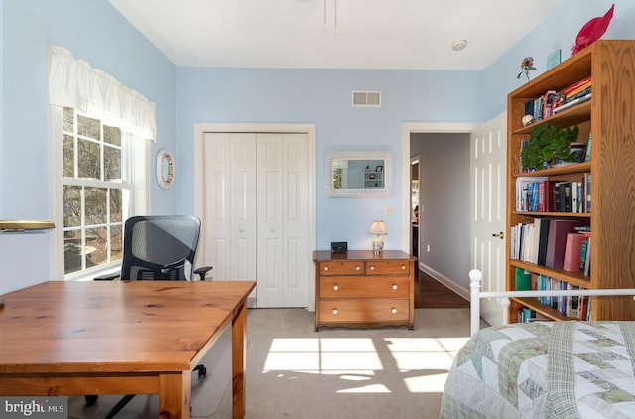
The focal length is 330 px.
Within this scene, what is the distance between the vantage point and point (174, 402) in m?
0.88

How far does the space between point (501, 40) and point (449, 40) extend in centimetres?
46

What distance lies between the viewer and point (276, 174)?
11.9 ft

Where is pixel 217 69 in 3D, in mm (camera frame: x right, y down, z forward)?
(-1075, -1513, 3508)

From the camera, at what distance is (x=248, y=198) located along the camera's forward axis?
3.63m

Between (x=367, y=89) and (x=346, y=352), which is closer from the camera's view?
(x=346, y=352)

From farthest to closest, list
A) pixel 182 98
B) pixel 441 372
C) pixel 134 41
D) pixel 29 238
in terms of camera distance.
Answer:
pixel 182 98 > pixel 134 41 > pixel 441 372 > pixel 29 238

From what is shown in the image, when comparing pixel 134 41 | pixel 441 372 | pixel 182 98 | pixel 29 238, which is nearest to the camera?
pixel 29 238

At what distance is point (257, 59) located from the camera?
131 inches

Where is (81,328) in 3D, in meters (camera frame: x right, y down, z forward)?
(-0.79, 0.40, 1.09)

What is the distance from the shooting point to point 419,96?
355 cm

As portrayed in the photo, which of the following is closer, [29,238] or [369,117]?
[29,238]

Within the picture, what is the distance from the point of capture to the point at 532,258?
7.55ft

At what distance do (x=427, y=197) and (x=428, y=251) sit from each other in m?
0.96

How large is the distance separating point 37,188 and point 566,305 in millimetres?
3175

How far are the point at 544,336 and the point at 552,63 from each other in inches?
83.0

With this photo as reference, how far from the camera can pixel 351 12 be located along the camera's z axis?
251 centimetres

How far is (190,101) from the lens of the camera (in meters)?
3.52

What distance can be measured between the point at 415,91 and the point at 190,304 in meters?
3.18

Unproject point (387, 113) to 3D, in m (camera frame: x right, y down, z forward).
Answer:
(0.76, -1.04, 3.54)

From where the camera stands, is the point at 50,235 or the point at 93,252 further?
the point at 93,252

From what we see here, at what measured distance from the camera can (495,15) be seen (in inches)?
100.0

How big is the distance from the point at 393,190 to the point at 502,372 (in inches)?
102
